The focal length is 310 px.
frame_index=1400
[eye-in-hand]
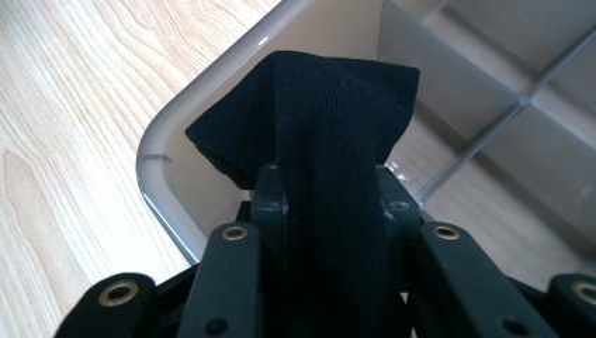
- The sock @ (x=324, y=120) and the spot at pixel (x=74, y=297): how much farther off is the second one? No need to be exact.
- 0.10 m.
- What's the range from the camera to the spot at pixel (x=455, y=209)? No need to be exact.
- 0.16 m.
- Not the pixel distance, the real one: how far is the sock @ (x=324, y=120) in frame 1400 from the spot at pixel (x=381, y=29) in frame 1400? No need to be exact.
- 0.10 m.
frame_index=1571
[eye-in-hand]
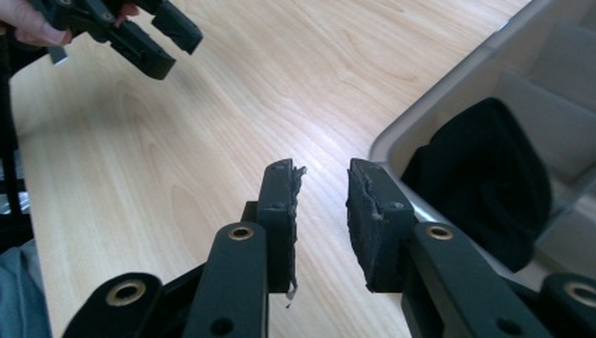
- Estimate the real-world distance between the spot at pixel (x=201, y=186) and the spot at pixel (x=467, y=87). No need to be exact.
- 0.21 m.
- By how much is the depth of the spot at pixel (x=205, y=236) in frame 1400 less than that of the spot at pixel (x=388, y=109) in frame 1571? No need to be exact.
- 0.17 m.
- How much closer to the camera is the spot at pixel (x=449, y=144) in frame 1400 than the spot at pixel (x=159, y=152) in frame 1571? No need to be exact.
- 0.12 m.
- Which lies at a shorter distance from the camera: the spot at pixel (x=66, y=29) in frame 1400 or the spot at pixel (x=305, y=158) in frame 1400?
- The spot at pixel (x=305, y=158) in frame 1400.
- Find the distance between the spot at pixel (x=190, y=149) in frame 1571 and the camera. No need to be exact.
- 0.28 m.
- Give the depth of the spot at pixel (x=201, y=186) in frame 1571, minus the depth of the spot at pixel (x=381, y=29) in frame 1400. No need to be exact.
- 0.11 m.
